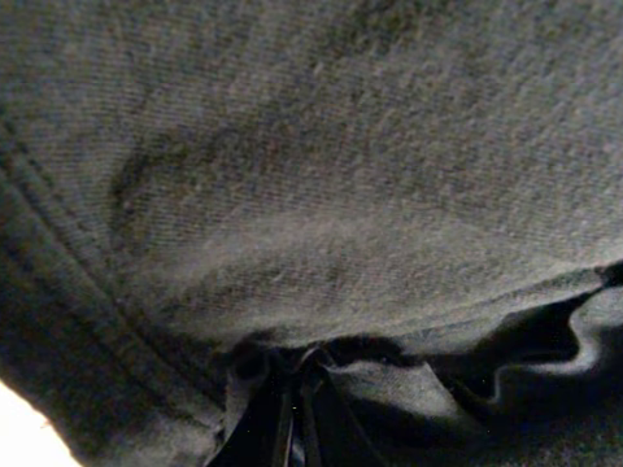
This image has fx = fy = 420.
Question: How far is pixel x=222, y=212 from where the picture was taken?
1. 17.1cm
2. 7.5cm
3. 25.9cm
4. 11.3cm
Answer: 2

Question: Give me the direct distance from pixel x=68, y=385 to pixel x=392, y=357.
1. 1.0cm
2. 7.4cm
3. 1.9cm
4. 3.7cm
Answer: 2

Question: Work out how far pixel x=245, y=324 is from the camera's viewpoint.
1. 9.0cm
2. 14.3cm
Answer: 1

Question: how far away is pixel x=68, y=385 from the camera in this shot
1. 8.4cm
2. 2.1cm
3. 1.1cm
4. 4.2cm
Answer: 1

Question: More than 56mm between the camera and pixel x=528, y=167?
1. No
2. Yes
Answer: 2

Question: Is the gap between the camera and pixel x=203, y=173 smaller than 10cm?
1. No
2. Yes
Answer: 2

